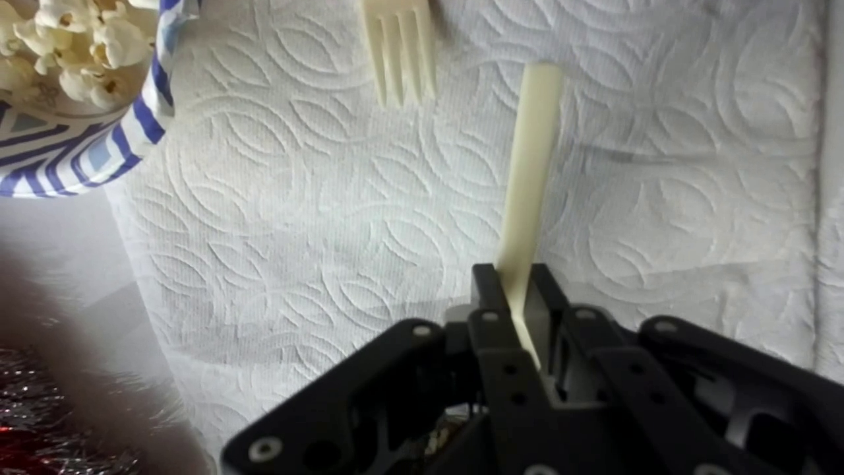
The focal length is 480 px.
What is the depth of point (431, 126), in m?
0.185
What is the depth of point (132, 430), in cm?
24.8
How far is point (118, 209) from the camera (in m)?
0.210
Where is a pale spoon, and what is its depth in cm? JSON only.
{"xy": [529, 158], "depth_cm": 14.6}
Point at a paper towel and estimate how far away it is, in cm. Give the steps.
Position in the image: (316, 238)
Edges: (122, 236), (816, 173)
Span in the image = √((816 − 122)² + (236 − 173)²) = 697 px
Actual span ≈ 27.8 cm
Depth = focal length × actual span ÷ span in the image = 480 × 27.8 ÷ 697 = 19.1 cm
